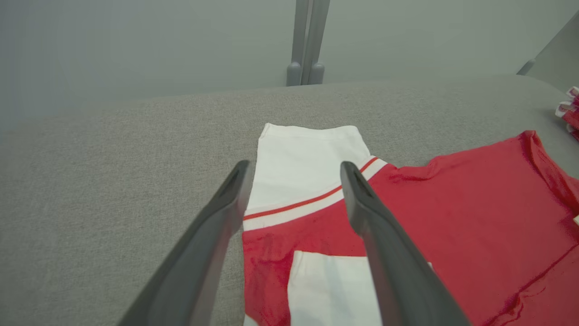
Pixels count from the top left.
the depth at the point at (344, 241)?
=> About 19.8 cm
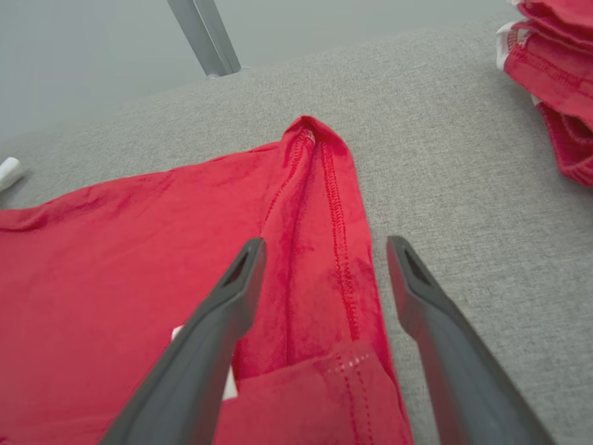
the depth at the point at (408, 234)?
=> About 14.6 cm
